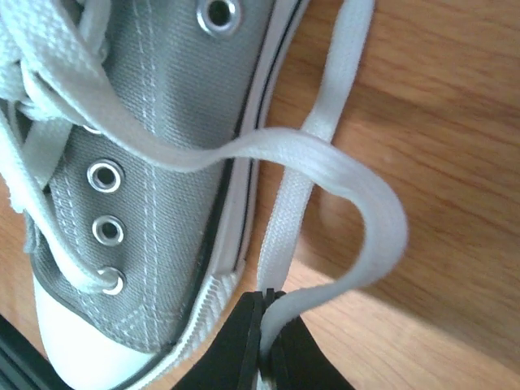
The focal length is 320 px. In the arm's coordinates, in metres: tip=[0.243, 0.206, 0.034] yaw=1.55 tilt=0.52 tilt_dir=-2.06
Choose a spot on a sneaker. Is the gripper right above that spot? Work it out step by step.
Sneaker: at (134, 99)
Spot straight below the gripper: (293, 274)
Error right in the image ≈ -0.023 m
Error up in the image ≈ 0.060 m
Image right, in the arm's axes = (cos(yaw), sin(yaw)) = (cos(1.55), sin(1.55)) = (0.021, 1.000)
Image up, in the arm's axes = (-sin(yaw), cos(yaw)) = (-1.000, 0.021)
Move = error right × image right + error up × image up = -0.023 × (0.021, 1.000) + 0.060 × (-1.000, 0.021) = (-0.060, -0.022) m
Target = tip + move = (0.243, 0.206) + (-0.060, -0.022) = (0.183, 0.184) m
Length of the move = √((-0.060)² + (-0.022)²) = 0.064 m
Lined up (within 0.02 m)? 0.064 ≥ 0.02, so no
